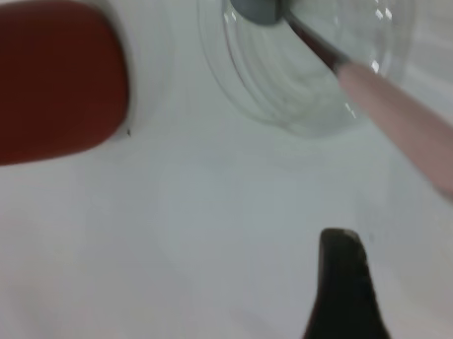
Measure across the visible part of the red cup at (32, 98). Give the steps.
Actual size ~ 8.6 cm
Edges: (16, 2), (42, 157)
Size in the image = sqrt((42 - 16)**2 + (157 - 2)**2) = 157 px
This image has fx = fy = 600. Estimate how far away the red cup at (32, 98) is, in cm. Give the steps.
Distance from the camera = focal length * actual size / size in the image = 600 * 8.6 / 157 = 32.9 cm
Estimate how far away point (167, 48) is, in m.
0.302
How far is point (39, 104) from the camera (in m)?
0.305
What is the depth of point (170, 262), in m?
0.348
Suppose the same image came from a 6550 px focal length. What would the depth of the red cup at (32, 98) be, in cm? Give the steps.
Distance from the camera = focal length * actual size / size in the image = 6550 * 8.6 / 157 = 358.8 cm
